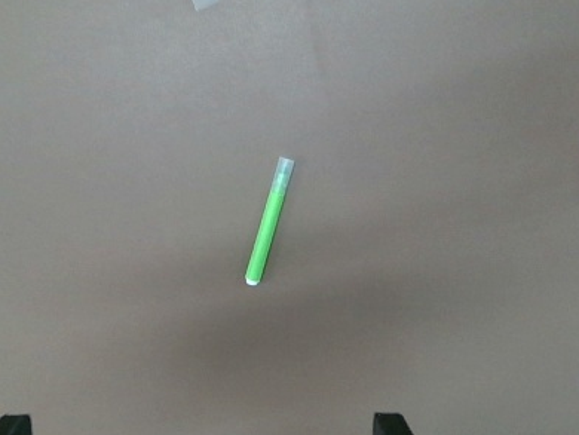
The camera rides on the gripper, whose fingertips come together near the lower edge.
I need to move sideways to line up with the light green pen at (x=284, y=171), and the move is 5.2 cm right.
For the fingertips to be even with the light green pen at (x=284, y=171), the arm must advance 40.4 cm.
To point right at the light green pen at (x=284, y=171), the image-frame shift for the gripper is up.
